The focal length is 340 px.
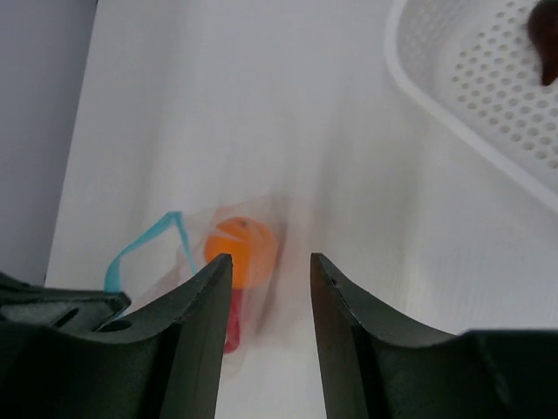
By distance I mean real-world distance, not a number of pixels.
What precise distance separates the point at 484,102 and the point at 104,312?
1.207ft

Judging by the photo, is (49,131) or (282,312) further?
(49,131)

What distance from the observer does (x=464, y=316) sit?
29.8 cm

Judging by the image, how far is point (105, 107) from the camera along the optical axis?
0.635 meters

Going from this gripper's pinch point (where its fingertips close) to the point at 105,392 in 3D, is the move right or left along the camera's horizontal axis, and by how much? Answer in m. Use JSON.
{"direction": "left", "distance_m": 0.019}

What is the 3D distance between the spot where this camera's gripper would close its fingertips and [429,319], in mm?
231

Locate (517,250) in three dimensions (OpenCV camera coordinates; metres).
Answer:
(0.200, 0.032, 0.284)

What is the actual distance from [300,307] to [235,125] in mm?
251

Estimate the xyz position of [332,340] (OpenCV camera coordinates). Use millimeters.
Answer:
(14, 34, 91)

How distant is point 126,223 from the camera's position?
0.560m

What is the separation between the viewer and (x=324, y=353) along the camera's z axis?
10.6 centimetres

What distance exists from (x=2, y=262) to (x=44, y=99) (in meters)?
0.344

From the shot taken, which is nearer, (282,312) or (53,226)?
(282,312)

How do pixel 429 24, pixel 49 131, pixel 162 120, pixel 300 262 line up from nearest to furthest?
pixel 429 24 < pixel 300 262 < pixel 162 120 < pixel 49 131

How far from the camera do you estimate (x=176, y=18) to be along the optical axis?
1.816 feet

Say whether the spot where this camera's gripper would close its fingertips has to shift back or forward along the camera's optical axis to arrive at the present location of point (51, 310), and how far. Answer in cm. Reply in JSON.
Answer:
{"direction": "forward", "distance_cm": 9.9}

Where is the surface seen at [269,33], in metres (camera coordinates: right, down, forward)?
(-0.012, -0.236, 0.449)

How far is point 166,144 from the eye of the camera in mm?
530

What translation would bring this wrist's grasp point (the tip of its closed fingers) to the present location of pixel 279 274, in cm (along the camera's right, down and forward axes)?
(0.4, 5.2, 25.1)

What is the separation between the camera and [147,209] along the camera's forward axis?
536 millimetres

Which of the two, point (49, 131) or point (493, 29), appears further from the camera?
point (49, 131)

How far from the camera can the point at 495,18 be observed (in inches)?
12.15

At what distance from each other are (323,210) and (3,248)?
2.246 feet

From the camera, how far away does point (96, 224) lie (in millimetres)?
606

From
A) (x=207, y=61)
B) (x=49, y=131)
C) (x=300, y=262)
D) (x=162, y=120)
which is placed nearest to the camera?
(x=300, y=262)

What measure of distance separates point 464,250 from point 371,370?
0.290 meters

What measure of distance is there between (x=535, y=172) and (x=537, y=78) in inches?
3.18
